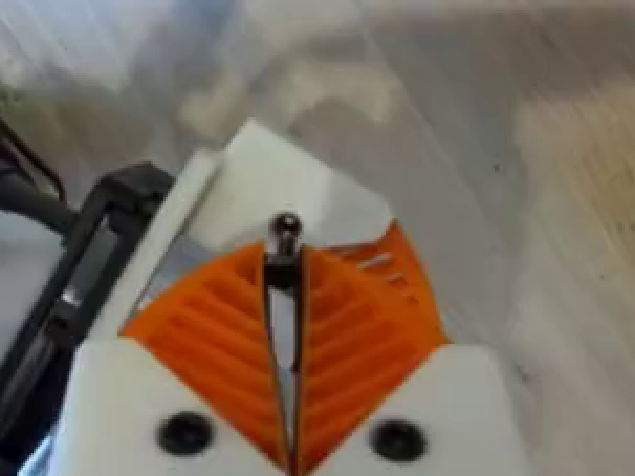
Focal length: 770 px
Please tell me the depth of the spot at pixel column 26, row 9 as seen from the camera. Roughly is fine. 39 centimeters or so.
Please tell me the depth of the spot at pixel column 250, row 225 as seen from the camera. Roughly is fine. 22 centimeters or so.
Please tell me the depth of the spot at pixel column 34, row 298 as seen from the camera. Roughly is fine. 21 centimeters or so.
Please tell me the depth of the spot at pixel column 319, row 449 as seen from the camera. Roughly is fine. 14 centimeters or so.
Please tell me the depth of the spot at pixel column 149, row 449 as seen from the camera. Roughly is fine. 13 centimeters or so.
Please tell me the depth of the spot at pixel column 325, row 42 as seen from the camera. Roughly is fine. 38 centimeters or so.
